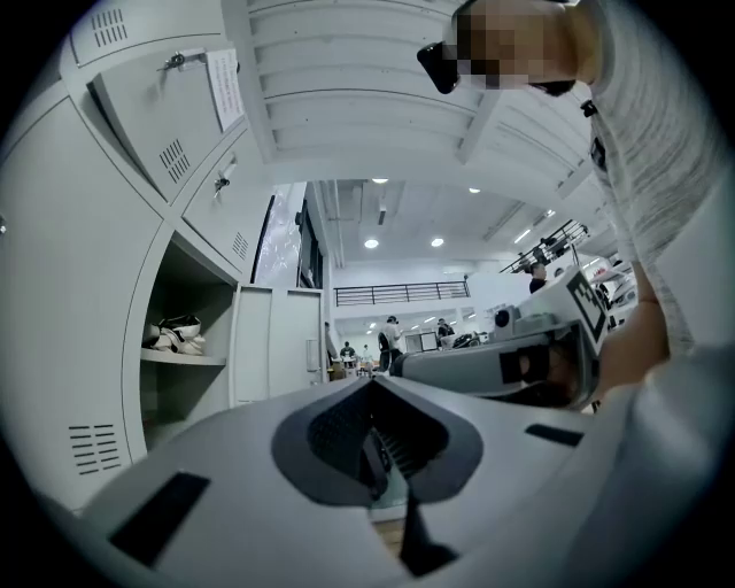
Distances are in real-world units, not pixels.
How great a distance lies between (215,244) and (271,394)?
0.392m

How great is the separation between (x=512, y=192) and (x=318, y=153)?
1940mm

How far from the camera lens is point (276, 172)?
1.113m

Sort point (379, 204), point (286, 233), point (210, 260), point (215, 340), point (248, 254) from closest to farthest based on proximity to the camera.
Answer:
point (210, 260)
point (215, 340)
point (248, 254)
point (286, 233)
point (379, 204)

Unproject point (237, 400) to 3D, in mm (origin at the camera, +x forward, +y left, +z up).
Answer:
(332, 330, -264)

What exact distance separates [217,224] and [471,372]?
51.6 cm

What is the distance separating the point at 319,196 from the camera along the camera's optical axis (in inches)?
121.30

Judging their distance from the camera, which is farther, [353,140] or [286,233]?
[353,140]

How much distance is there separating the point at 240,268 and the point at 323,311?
0.895 ft

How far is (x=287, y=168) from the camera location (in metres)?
1.106

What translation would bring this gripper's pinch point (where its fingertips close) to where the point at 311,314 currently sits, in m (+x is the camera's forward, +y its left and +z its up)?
(0.382, 0.176, -0.003)

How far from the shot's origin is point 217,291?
416 millimetres

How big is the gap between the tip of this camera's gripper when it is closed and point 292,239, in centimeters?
97.3

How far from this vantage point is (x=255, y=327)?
1.360ft

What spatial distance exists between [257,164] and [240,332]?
551mm

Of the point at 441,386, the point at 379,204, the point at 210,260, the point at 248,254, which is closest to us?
the point at 441,386

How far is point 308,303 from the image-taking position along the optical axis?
497mm

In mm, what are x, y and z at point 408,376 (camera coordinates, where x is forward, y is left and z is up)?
(97, -24, -49)

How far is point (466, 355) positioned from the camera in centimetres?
8.7

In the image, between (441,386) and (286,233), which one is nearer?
(441,386)

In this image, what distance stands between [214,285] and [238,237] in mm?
164

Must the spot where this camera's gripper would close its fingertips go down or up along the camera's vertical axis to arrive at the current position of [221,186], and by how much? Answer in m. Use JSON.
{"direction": "up", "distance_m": 0.303}

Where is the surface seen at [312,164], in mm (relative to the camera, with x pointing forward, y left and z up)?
(1126, 435, 1015)

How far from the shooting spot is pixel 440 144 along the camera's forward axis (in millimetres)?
1130

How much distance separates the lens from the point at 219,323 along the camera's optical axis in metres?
0.392

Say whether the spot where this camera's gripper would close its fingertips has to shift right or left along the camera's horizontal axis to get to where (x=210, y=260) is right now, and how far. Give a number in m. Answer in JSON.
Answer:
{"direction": "left", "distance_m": 0.363}
